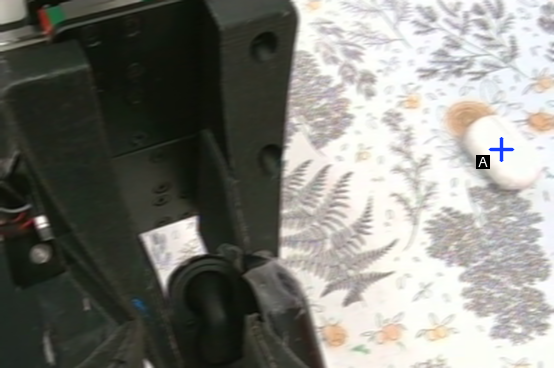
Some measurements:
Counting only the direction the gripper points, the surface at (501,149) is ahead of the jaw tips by 10.4 inches.
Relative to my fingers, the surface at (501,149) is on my right.
